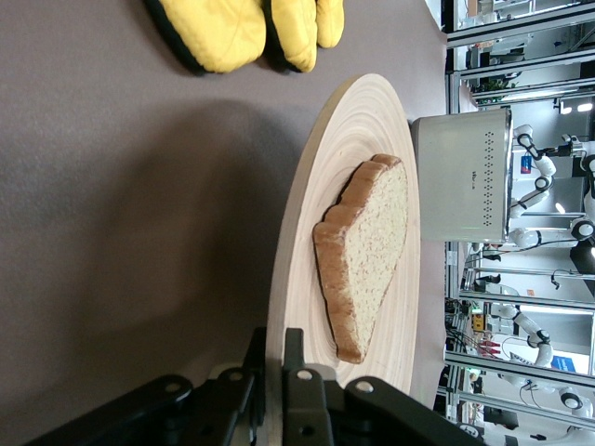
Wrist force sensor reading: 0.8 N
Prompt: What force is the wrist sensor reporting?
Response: The wrist sensor is reporting 0.8 N.

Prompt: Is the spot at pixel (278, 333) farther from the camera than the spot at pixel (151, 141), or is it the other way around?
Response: spot at pixel (151, 141)

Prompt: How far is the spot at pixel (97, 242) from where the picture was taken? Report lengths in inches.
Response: 5.9

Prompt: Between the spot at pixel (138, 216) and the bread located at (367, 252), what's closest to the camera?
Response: spot at pixel (138, 216)

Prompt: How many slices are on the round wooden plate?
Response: There is one slice on the plate.

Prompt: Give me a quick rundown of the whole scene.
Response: The view is turned sideways and shows a grey-brown table with bread on a round wooden plate, next to a pale boxy appliance. Something yellow and black sits at the edge of the table, and the black gripper is by the plate. White robot arms and metal frames are visible in the background.

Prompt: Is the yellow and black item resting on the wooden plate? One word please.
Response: No

